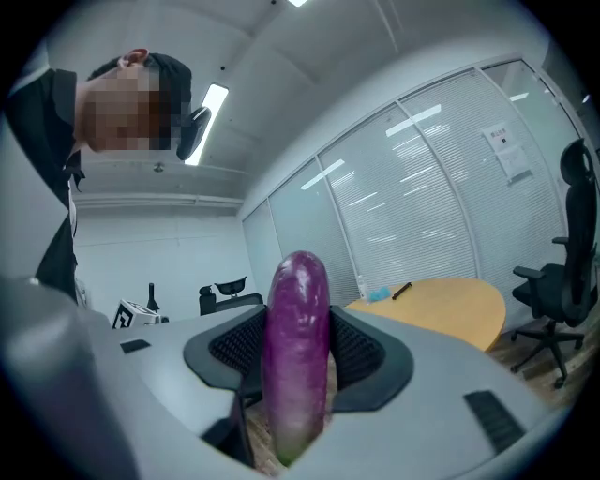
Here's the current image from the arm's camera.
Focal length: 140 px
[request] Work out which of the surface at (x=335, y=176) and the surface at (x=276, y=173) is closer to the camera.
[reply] surface at (x=335, y=176)
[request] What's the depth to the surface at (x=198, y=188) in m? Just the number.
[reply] 2.5
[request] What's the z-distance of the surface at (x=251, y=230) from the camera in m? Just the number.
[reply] 2.8
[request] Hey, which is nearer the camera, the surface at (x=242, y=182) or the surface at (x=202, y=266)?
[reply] surface at (x=202, y=266)
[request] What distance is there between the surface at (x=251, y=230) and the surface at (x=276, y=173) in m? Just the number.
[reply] 1.2
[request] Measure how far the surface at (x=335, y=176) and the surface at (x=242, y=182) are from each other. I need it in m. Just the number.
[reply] 2.3
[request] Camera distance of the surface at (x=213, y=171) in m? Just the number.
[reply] 2.5
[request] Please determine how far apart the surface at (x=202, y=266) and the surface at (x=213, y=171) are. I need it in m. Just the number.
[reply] 2.0
